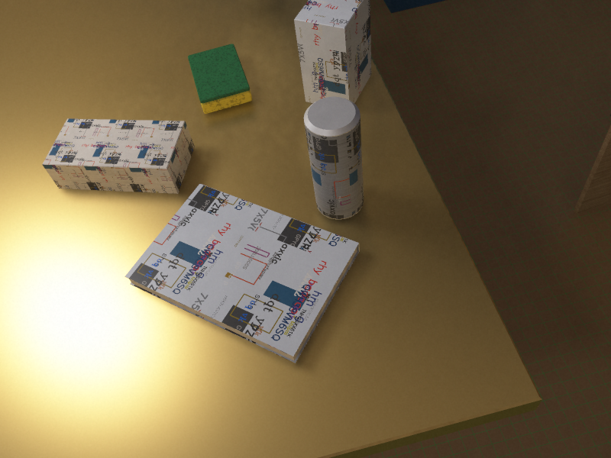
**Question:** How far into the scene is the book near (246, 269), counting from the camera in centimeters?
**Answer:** 58.3cm

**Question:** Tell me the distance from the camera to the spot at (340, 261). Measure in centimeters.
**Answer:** 57.6cm

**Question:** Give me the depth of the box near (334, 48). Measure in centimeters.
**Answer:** 65.7cm

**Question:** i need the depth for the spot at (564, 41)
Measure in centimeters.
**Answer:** 193.3cm

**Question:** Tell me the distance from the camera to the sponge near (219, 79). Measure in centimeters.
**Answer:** 75.6cm

